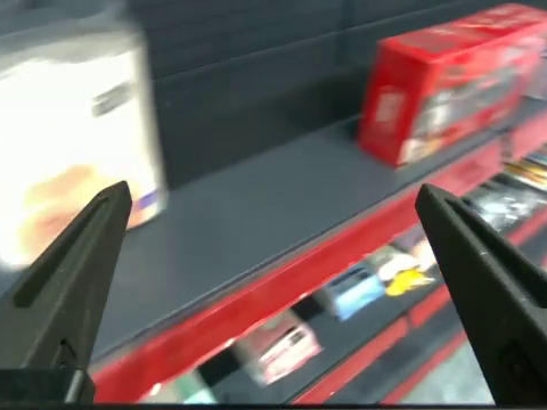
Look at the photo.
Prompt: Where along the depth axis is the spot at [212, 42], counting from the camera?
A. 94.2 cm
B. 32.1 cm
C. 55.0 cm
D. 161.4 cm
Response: C

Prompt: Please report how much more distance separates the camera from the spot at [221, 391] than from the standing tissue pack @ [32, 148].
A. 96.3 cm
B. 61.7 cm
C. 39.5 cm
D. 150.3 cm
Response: C

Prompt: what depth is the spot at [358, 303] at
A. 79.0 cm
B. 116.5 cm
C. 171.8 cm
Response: A

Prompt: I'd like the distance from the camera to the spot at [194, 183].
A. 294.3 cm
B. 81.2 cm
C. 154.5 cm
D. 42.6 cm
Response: D

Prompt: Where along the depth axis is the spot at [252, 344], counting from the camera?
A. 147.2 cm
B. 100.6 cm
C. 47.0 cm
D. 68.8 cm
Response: D

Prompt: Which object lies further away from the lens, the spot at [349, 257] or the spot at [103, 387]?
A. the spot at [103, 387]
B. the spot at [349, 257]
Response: B

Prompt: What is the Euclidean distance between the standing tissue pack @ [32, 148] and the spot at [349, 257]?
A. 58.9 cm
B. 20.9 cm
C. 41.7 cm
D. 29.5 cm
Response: D

